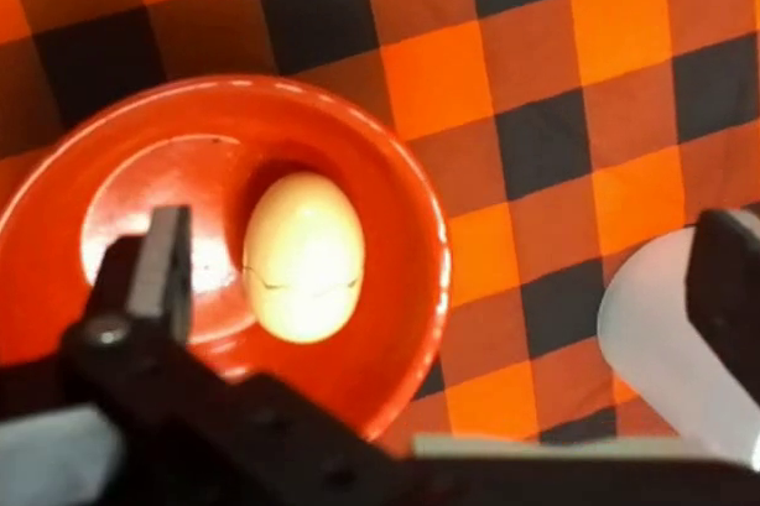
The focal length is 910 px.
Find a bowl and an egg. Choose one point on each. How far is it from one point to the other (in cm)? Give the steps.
Bowl: pixel (397, 270), depth: about 33.6 cm
Egg: pixel (303, 270), depth: about 31.9 cm
Offset across the image: about 3.6 cm
Depth offset = 33.6 - 31.9 = 1.7 cm
Distance = sqrt(offset across the image^2 + depth offset^2) = sqrt(3.6^2 + 1.7^2) = 4.0 cm
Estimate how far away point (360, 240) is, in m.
0.330
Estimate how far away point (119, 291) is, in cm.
13.1
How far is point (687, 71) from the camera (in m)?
0.381
